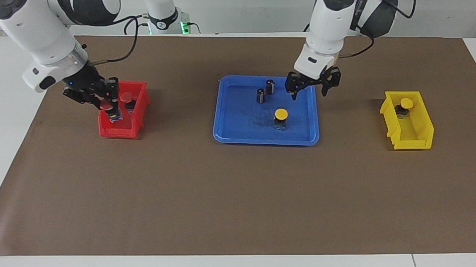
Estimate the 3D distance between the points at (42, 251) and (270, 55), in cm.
91.2
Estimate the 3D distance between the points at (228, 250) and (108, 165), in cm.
43.7
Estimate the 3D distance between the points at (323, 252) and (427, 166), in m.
0.420
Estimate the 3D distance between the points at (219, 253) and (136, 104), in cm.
50.6
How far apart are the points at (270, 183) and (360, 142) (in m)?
0.320
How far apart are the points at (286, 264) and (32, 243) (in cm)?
65.5
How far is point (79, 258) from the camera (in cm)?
77.1
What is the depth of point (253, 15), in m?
1.946
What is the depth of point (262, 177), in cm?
90.4
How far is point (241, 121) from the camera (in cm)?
101.3
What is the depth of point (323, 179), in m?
0.903
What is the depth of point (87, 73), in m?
0.693
